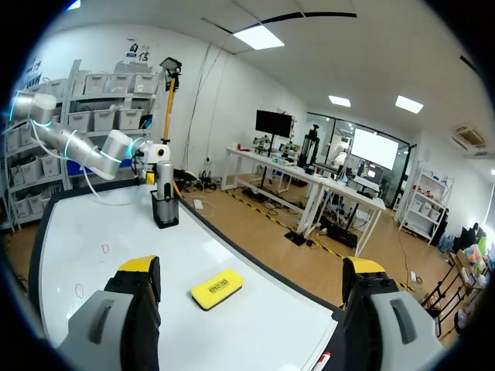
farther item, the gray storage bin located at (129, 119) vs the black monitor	the black monitor
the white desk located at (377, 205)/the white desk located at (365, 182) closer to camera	the white desk located at (377, 205)
